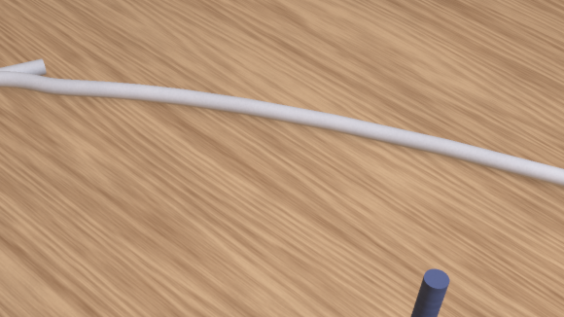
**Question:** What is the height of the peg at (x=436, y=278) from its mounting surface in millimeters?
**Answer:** 69 mm

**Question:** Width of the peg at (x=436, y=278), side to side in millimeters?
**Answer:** 6 mm

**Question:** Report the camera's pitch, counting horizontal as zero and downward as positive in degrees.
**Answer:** 42°

